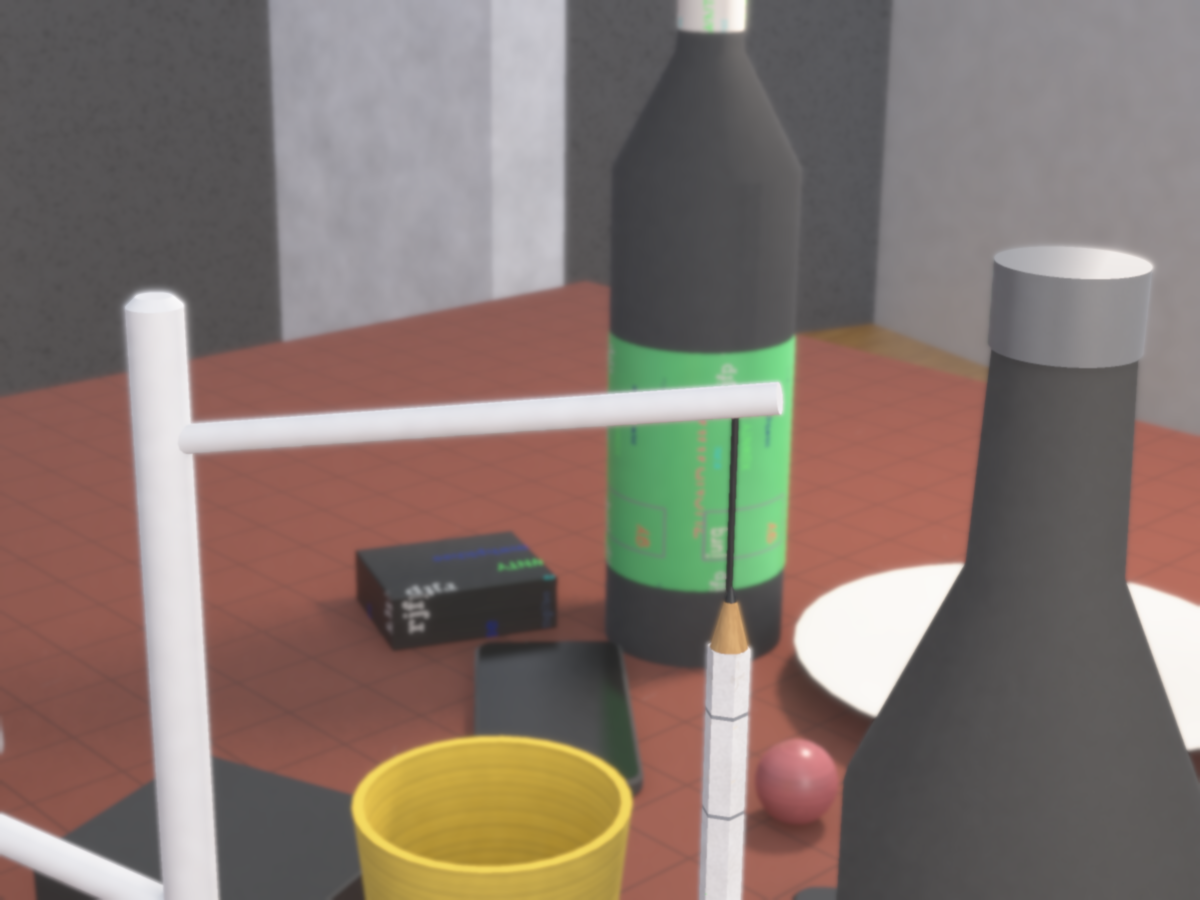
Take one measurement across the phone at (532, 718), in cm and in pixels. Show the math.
True size ~ 7.0 cm
Edges: (474, 718), (633, 718)
Size in the image = 633 - 474 = 159 px
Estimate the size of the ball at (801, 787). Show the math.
True size ~ 3.3 cm
Edges: (766, 752), (826, 811)
Size in the image = sqrt((826 - 766)**2 + (811 - 752)**2) = 84 px
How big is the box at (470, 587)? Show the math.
True size ~ 10.3 cm
Edges: (358, 602), (557, 577)
Size in the image = sqrt((557 - 358)**2 + (602 - 577)**2) = 201 px
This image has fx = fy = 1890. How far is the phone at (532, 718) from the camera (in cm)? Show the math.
Distance from the camera = focal length * true size / size in the image = 1890 * 7.0 / 159 = 83.2 cm
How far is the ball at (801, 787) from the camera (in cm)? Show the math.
Distance from the camera = focal length * true size / size in the image = 1890 * 3.3 / 84 = 74.2 cm
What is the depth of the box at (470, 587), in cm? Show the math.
Distance from the camera = focal length * true size / size in the image = 1890 * 10.3 / 201 = 96.9 cm
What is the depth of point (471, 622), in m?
0.928
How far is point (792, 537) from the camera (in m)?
1.074
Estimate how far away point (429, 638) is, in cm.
92.2
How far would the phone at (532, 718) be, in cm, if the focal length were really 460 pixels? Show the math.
Distance from the camera = focal length * true size / size in the image = 460 * 7.0 / 159 = 20.3 cm
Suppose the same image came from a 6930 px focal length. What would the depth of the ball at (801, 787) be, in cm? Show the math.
Distance from the camera = focal length * true size / size in the image = 6930 * 3.3 / 84 = 272.2 cm
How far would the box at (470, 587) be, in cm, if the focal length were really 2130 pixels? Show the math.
Distance from the camera = focal length * true size / size in the image = 2130 * 10.3 / 201 = 109.1 cm
